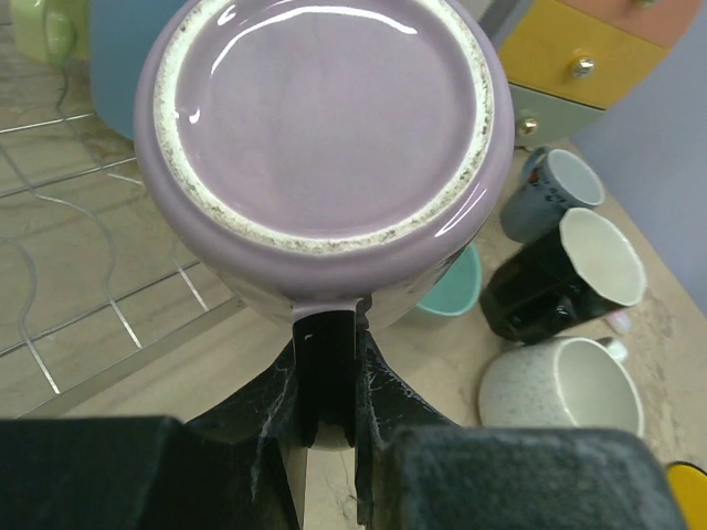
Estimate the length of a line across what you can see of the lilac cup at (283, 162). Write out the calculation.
Actual size ≈ 7.6 cm
Edge pixels: (139, 162), (508, 162)
Size in pixels = 508 - 139 = 369 px
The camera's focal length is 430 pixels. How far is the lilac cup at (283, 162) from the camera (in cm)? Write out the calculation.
Distance = focal length · actual size / size in pixels = 430 · 7.6 / 369 = 8.9 cm
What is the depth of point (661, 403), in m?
0.441
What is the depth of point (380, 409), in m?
0.082
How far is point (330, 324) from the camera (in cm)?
9.2
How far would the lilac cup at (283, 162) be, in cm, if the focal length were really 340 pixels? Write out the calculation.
Distance = focal length · actual size / size in pixels = 340 · 7.6 / 369 = 7.0 cm
